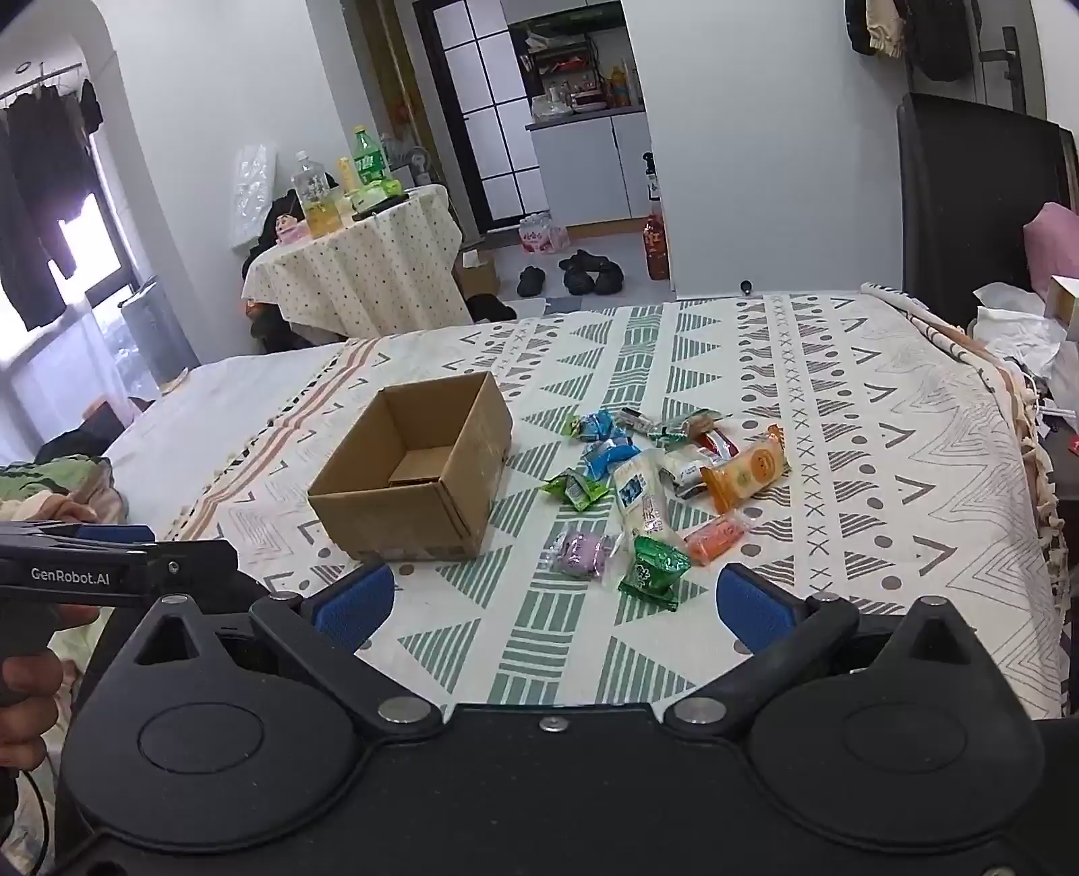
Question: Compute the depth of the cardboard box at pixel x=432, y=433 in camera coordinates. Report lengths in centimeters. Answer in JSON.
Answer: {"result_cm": 61.4}

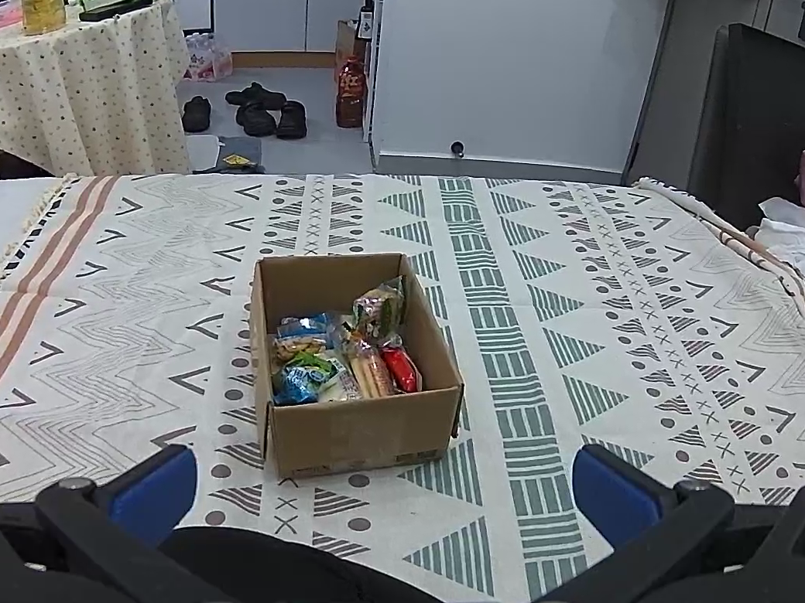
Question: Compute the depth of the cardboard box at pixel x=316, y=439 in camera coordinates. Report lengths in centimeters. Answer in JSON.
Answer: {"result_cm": 43.7}

